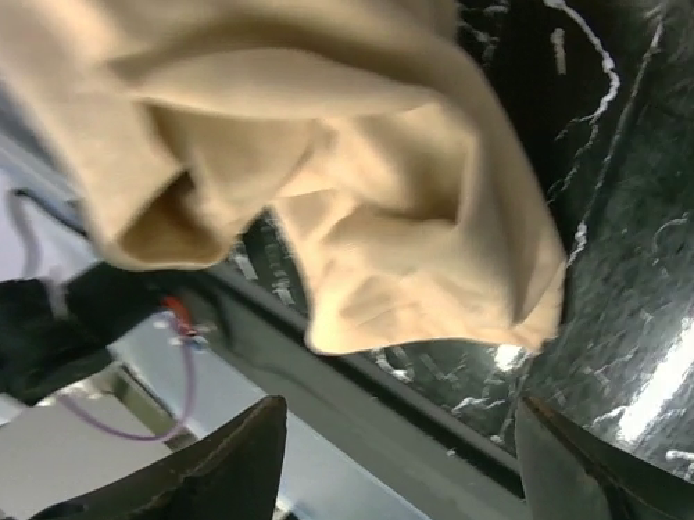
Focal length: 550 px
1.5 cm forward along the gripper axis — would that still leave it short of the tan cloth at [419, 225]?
yep
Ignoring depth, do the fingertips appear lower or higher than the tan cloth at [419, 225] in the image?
lower
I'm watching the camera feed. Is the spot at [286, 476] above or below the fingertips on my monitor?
below
